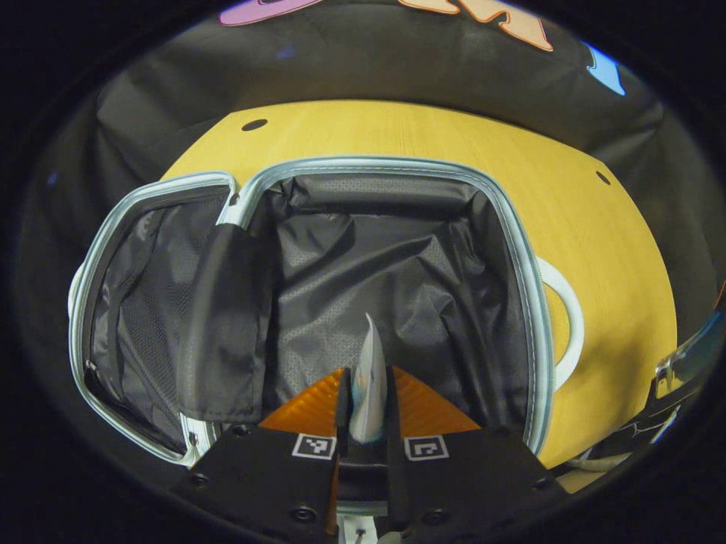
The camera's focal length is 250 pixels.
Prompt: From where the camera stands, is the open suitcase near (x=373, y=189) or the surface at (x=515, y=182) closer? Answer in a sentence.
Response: Looking at the open suitcase near (x=373, y=189) and the surface at (x=515, y=182), the camera sits closer to the open suitcase near (x=373, y=189).

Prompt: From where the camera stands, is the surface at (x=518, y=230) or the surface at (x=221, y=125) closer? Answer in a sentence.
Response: Looking at the surface at (x=518, y=230) and the surface at (x=221, y=125), the camera sits closer to the surface at (x=518, y=230).

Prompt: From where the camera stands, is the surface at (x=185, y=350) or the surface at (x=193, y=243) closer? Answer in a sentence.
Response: Looking at the surface at (x=185, y=350) and the surface at (x=193, y=243), the camera sits closer to the surface at (x=185, y=350).

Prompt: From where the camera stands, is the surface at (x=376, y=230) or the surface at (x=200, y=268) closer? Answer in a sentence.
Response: Looking at the surface at (x=376, y=230) and the surface at (x=200, y=268), the camera sits closer to the surface at (x=200, y=268).

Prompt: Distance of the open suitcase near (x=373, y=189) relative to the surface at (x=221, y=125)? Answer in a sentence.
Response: Between the surface at (x=221, y=125) and the open suitcase near (x=373, y=189), the distance is 50.3 centimetres.

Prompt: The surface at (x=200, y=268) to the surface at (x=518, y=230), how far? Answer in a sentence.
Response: A straight line from the surface at (x=200, y=268) to the surface at (x=518, y=230) would be 23.9 centimetres long.

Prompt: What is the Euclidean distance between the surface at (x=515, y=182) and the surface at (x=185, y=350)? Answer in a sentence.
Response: The Euclidean distance from the surface at (x=515, y=182) to the surface at (x=185, y=350) measures 46.2 centimetres.

